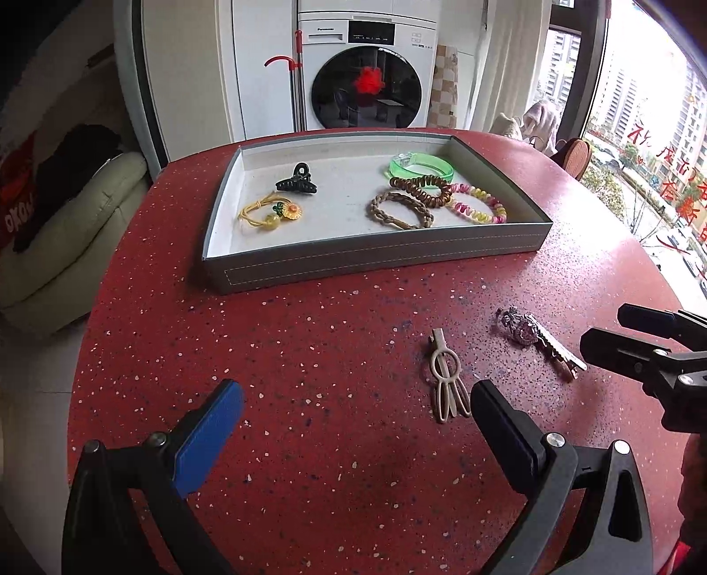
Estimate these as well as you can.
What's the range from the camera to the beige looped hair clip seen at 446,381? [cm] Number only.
14.5
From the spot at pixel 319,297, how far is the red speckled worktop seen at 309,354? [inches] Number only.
1.7
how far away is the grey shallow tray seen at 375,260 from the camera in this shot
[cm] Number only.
19.1
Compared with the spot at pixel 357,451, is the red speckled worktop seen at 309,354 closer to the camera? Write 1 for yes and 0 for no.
0
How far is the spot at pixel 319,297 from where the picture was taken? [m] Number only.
0.185
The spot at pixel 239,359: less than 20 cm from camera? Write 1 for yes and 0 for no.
1
